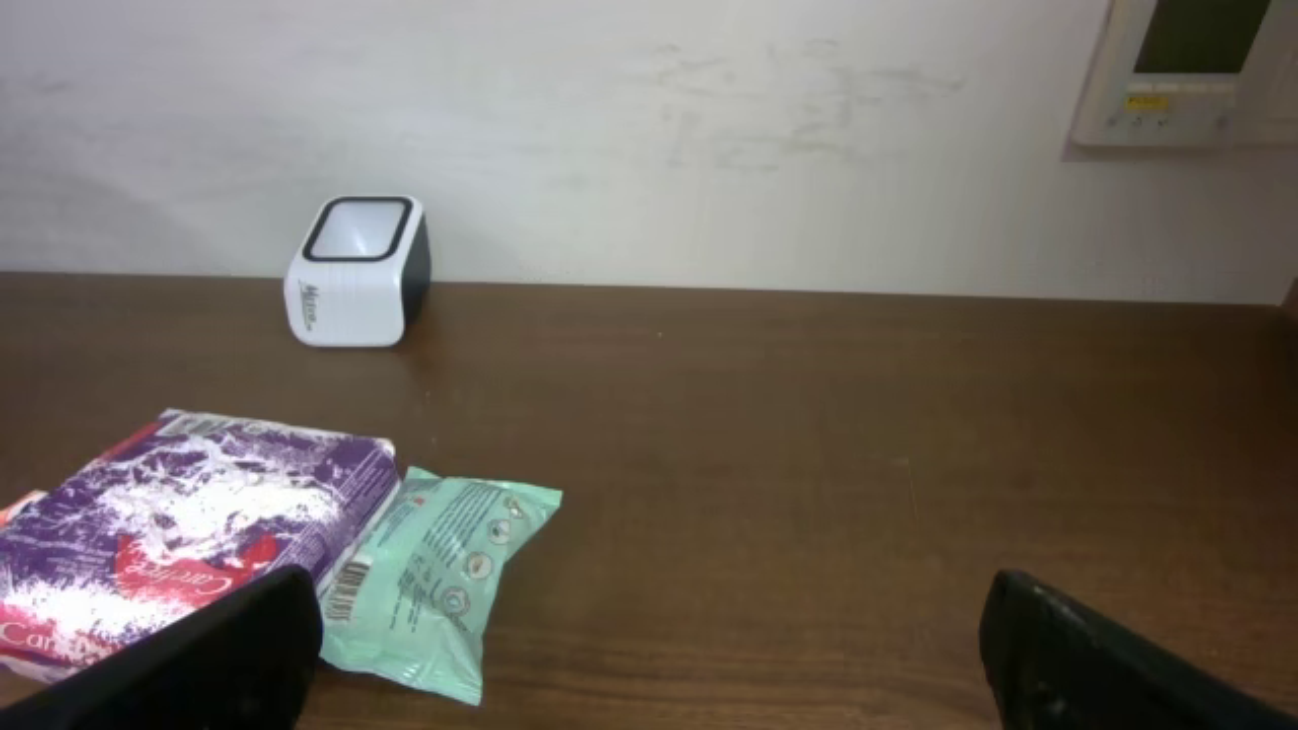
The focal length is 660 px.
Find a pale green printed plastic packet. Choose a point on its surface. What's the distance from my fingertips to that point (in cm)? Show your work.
Where the fingertips would meet: pixel (641, 604), depth ≈ 9.5 cm
Pale green printed plastic packet: pixel (412, 591), depth ≈ 26.0 cm
Ahead = object depth − fingertip depth = 26.0 − 9.5 = 16.5 cm
Right of the fingertips ≈ -9.1 cm
Down from the fingertips ≈ 5.6 cm
Distance = √(ahead² + right² + down²) = √(16.5² + (-9.1)² + 5.6²) = 19.7 cm
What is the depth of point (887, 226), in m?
0.58
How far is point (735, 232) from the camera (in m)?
0.60
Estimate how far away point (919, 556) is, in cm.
33.6
